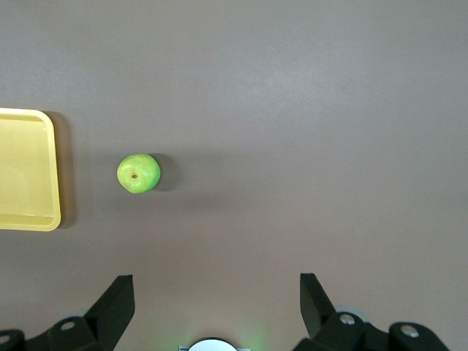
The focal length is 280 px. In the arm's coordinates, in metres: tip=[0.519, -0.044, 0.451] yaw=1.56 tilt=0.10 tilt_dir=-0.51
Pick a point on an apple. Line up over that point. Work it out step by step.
Apple: at (139, 171)
Where the gripper would land: (238, 162)
Error right in the image ≈ -0.190 m
Error up in the image ≈ -0.007 m
Image right, in the arm's axes = (cos(yaw), sin(yaw)) = (cos(1.56), sin(1.56)) = (0.011, 1.000)
Image up, in the arm's axes = (-sin(yaw), cos(yaw)) = (-1.000, 0.011)
Move = error right * image right + error up * image up = -0.190 * (0.011, 1.000) + (-0.007) * (-1.000, 0.011) = (0.005, -0.190) m
Target = tip + move = (0.519, -0.044) + (0.005, -0.190) = (0.524, -0.234) m
Length of the move = sqrt(0.005^2 + (-0.190)^2) = 0.190 m
Lined up before moving (within 0.02 m)? 0.190 >= 0.02, so no
